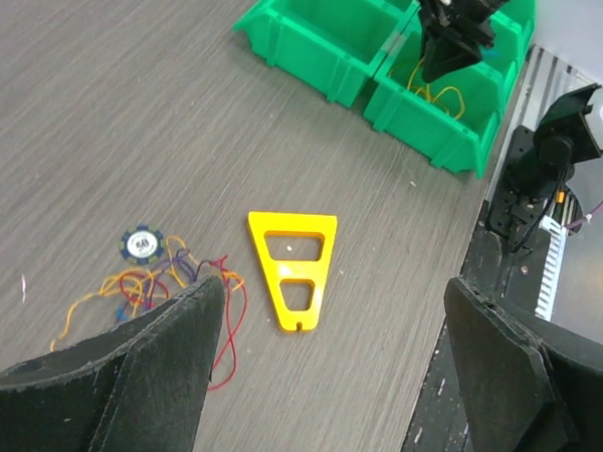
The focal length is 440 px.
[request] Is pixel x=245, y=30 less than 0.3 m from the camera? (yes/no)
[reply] no
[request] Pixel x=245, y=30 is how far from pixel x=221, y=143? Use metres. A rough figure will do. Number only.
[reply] 0.18
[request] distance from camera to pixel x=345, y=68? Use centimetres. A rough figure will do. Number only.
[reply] 51
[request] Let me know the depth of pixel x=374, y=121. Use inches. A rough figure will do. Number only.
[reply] 22
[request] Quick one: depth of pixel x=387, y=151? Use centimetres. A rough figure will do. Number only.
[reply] 56
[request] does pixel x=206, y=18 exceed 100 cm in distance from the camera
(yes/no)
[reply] no
